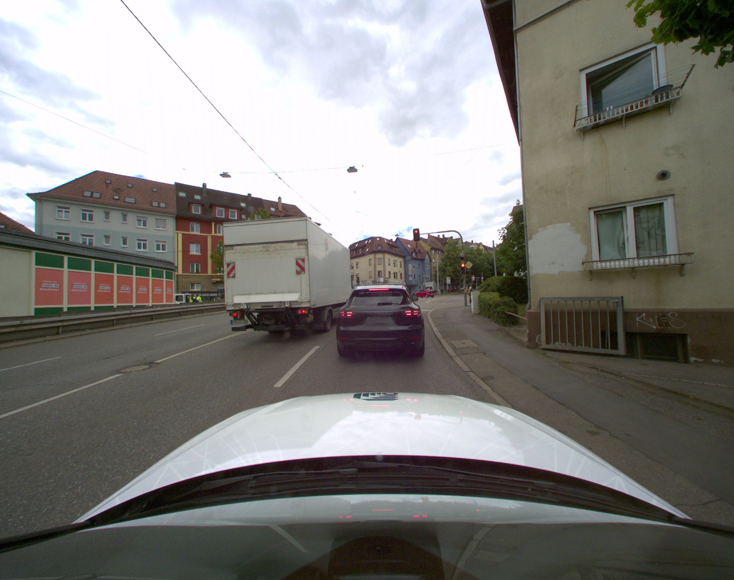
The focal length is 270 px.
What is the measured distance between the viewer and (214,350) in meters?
7.14

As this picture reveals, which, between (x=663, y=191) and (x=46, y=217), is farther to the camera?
(x=46, y=217)

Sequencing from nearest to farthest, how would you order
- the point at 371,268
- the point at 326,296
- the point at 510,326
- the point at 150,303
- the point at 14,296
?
the point at 510,326 < the point at 326,296 < the point at 14,296 < the point at 150,303 < the point at 371,268

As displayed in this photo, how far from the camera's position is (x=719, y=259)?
15.6 feet

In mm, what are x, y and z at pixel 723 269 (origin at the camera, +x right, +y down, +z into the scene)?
(6033, -327, 4710)

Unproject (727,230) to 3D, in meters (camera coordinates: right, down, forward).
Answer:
(6.08, -0.99, 4.70)

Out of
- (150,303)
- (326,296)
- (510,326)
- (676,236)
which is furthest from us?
(150,303)

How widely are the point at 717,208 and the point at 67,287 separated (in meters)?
20.8

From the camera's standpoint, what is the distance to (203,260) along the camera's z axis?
45.0 meters

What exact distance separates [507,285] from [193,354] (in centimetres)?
1536

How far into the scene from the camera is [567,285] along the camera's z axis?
5.94 meters

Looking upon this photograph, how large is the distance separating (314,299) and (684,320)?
25.7 ft

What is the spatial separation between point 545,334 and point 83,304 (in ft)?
60.6

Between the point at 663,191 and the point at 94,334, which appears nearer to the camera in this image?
the point at 663,191

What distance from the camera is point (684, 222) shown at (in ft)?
16.4

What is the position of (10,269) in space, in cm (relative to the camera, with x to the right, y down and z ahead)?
(-1347, -68, 1022)

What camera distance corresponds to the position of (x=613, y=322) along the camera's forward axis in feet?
17.8

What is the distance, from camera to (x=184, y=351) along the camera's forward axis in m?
6.96

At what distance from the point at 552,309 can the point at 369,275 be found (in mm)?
65260

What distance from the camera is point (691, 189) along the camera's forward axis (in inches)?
195

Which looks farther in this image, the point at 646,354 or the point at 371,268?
the point at 371,268

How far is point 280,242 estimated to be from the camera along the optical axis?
7525 mm

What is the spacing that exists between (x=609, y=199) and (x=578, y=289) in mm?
1874
